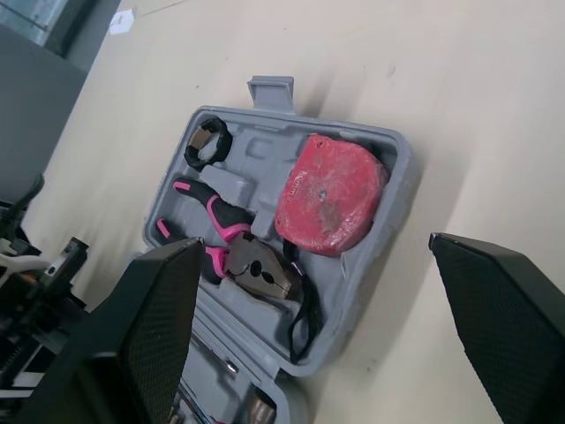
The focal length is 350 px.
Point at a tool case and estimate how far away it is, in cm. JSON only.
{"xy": [242, 327], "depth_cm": 19.4}
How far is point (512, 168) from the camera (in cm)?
15.1
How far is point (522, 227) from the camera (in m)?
0.143
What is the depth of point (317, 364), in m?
0.158
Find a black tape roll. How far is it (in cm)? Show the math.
Location: (213, 127)
Endpoints: (193, 167), (226, 124)
Size in the image = sqrt((226 - 193)^2 + (167 - 124)^2) = 54 px
Real size ≈ 4.4 cm
Depth = focal length * real size / size in the image = 350 * 4.4 / 54 = 28.5 cm
